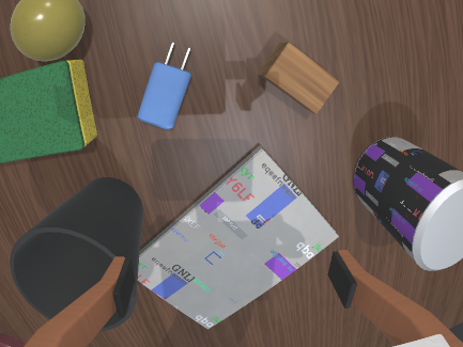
For the TCP to reach the block located at <298, 77>, what translation is needed in the TCP frame?
right by 2.2 inches / up by 2.8 inches / forward by 4.7 inches
Relative to my gripper, is the cup on the left or the right?
left
Next target the ball: what gripper-frame move gets the fingertips there?
left by 4.5 inches / up by 4.4 inches / forward by 3.7 inches
How do I reposition the tool tip sideways and up or down so it's aimed at the can?
right by 5.1 inches / up by 0.1 inches
